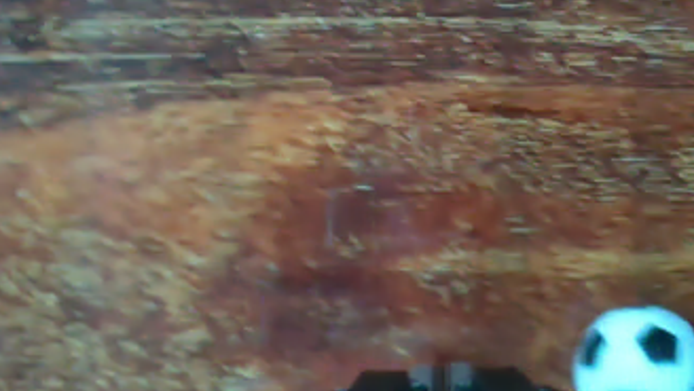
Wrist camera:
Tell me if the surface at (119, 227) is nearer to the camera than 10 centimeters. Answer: no
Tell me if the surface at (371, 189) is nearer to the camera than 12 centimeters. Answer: no
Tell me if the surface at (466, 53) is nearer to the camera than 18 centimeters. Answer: no
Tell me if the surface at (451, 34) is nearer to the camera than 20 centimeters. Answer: no
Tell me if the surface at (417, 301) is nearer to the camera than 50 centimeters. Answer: yes
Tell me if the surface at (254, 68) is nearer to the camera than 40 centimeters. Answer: yes
